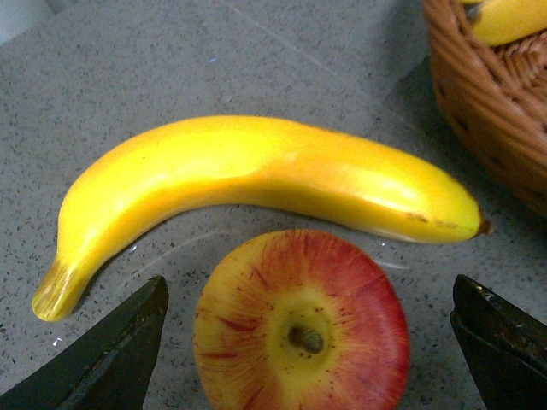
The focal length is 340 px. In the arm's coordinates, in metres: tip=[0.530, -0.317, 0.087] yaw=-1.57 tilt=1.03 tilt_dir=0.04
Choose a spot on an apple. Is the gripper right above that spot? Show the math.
Apple: pixel (300, 325)
Where the gripper would land: (303, 281)
Offset right in the picture ≈ -0.001 m
Offset up in the picture ≈ -0.014 m
Picture right, in the arm's axes = (cos(yaw), sin(yaw)) = (cos(-1.57), sin(-1.57)) = (0.001, -1.000)
Picture up, in the arm's axes = (-sin(yaw), cos(yaw)) = (1.000, 0.001)
Move = offset right × picture right + offset up × picture up = -0.001 × (0.001, -1.000) + (-0.014) × (1.000, 0.001) = (-0.014, 0.001) m
Target = tip + move = (0.530, -0.317) + (-0.014, 0.001) = (0.516, -0.316) m
Distance to move = √((-0.014)² + 0.001²) = 0.014 m
Lined up (within 0.02 m)? 0.014 < 0.02, so yes
